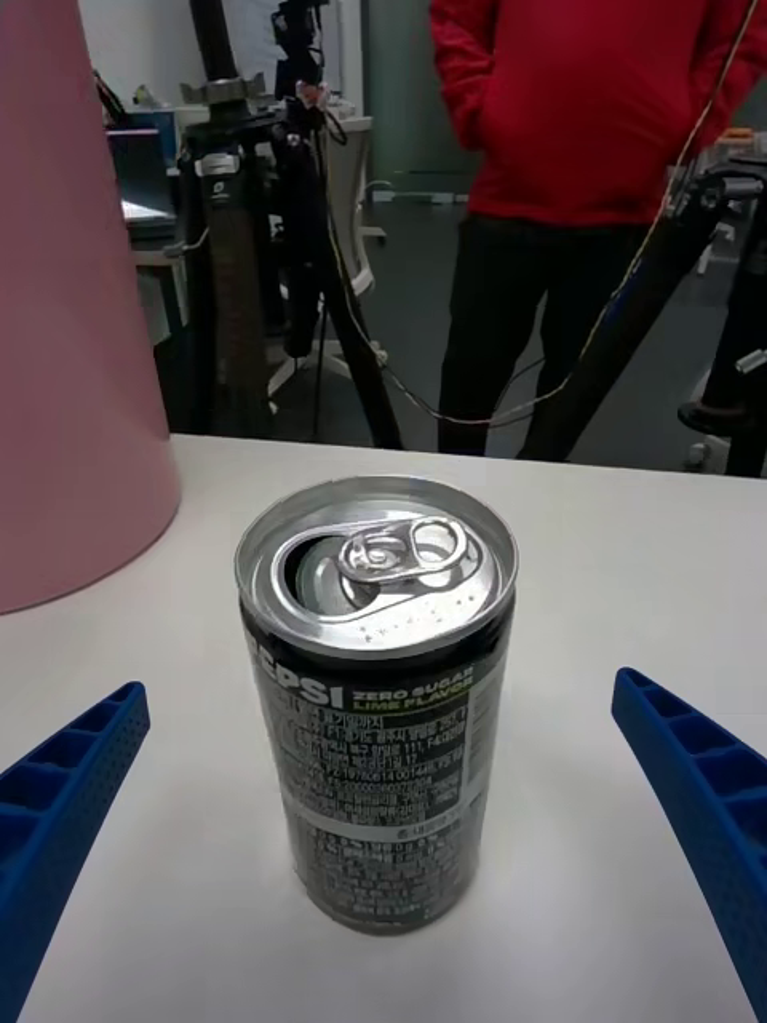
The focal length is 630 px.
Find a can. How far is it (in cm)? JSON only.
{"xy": [379, 648], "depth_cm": 9.7}
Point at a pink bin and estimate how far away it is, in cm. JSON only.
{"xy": [87, 467], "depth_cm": 24.5}
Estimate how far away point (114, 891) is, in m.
0.163
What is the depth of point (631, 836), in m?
0.173
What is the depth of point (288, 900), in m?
0.161
